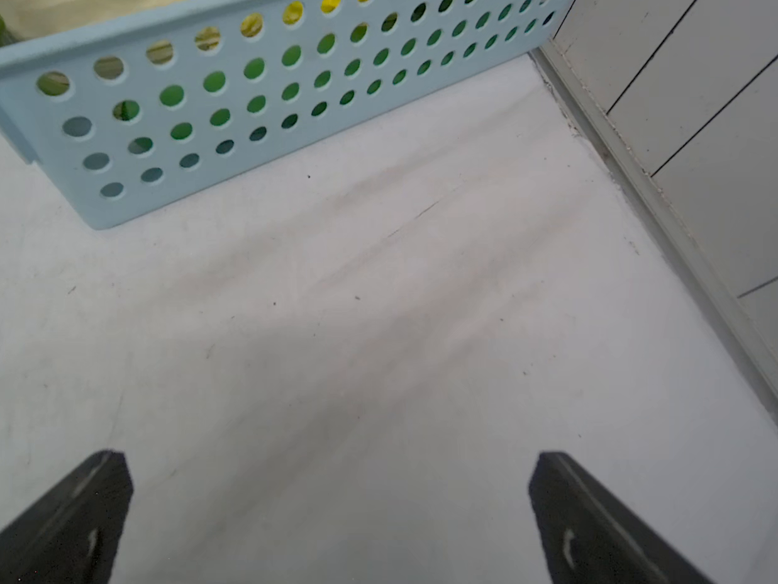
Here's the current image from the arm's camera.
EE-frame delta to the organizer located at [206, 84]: 4.6 cm to the left, 6.4 cm up, 9.5 cm forward
